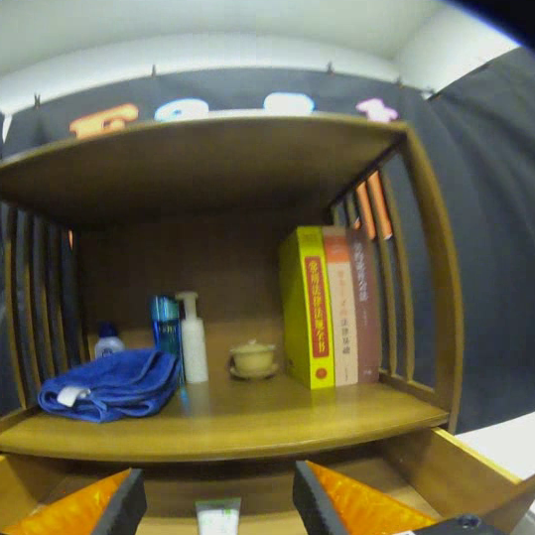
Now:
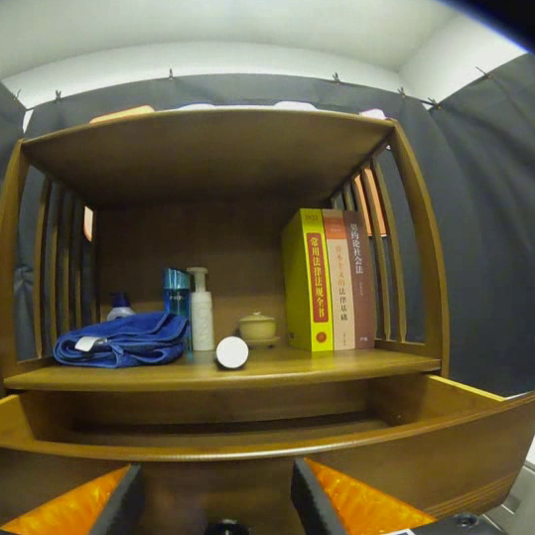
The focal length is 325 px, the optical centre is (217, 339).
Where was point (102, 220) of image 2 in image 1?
[84, 242]
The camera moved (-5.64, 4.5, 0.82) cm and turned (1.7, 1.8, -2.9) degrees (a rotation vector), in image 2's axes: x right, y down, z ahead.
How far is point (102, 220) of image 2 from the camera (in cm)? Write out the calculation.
Match in image 1: (84, 242)
Lens distortion: too large to triangulate
Depth by eye ≈ 65.3 cm
